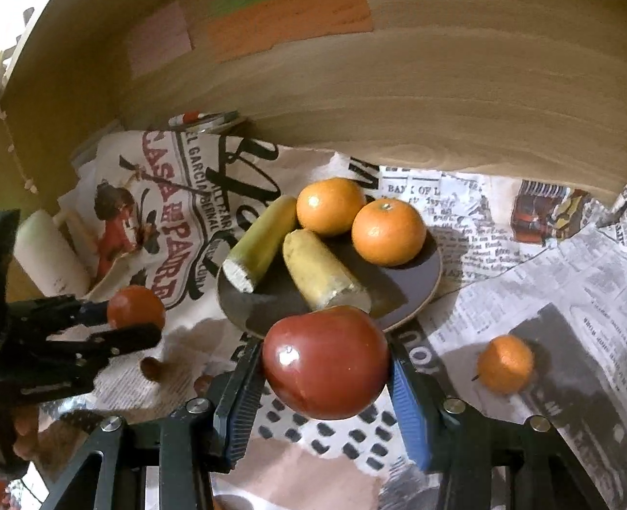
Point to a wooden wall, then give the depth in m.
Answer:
(453, 91), 0.255 m

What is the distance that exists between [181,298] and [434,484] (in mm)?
277

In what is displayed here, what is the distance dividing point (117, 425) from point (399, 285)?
0.701 ft

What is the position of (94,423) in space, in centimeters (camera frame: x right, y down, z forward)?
(-18.8, 13.7, 17.2)

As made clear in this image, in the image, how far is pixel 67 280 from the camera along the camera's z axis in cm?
32.9

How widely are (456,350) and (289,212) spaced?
0.642 ft

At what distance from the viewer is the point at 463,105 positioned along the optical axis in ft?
0.853

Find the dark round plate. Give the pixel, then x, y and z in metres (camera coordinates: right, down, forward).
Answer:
(421, 290), at (0.081, 0.025, 0.212)

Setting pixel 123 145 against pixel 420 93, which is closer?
pixel 420 93

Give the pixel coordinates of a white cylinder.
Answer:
(51, 256)

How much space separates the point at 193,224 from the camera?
351 mm

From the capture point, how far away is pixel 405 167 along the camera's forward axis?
33.7 centimetres

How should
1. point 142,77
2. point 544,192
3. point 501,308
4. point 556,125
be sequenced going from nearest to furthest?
1. point 501,308
2. point 556,125
3. point 544,192
4. point 142,77

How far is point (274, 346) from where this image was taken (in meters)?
0.100

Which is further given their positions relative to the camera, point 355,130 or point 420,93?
point 355,130

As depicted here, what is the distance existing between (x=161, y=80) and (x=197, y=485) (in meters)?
0.499

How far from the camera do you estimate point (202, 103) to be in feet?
1.235

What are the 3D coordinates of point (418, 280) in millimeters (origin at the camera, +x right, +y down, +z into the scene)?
(83, 20, 226)

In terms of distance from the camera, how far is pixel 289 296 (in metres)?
0.251

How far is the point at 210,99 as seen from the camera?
36.8cm
